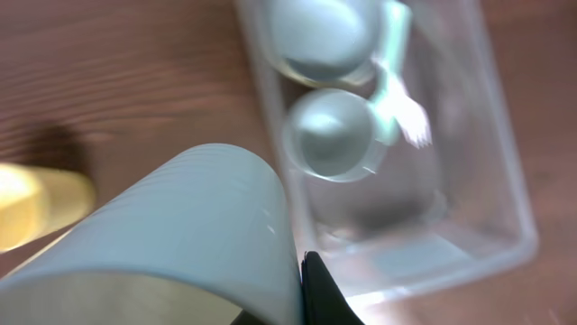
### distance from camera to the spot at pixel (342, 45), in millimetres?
roughly 315mm

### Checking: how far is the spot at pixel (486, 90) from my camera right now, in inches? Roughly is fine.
roughly 13in

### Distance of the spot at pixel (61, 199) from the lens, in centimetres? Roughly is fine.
roughly 29cm

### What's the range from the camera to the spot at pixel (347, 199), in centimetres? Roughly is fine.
roughly 34cm

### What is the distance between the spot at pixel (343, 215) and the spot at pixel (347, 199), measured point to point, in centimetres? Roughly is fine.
roughly 2cm

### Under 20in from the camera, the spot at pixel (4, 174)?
yes

